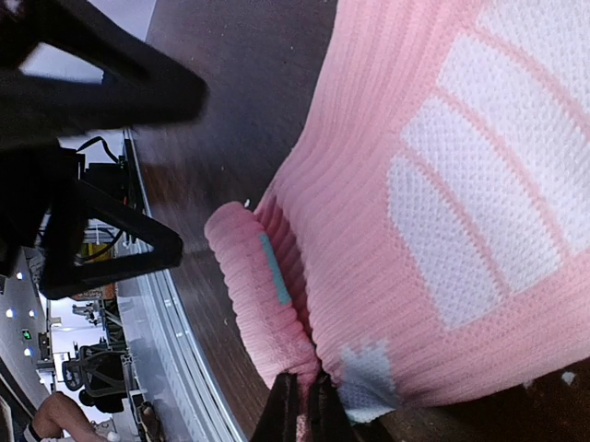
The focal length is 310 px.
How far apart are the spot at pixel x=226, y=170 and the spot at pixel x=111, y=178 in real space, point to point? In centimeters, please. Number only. 30.8
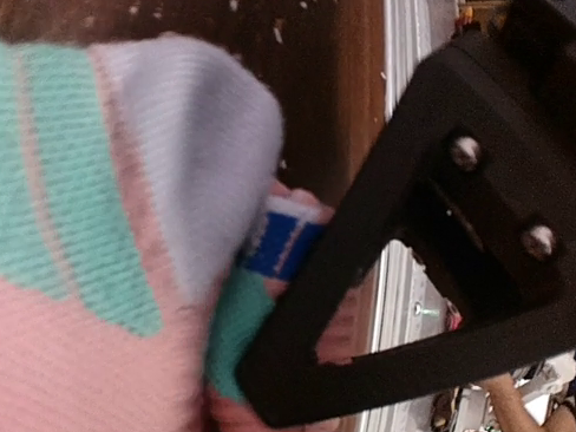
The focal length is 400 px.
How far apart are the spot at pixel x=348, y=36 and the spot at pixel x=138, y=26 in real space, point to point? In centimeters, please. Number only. 11.6
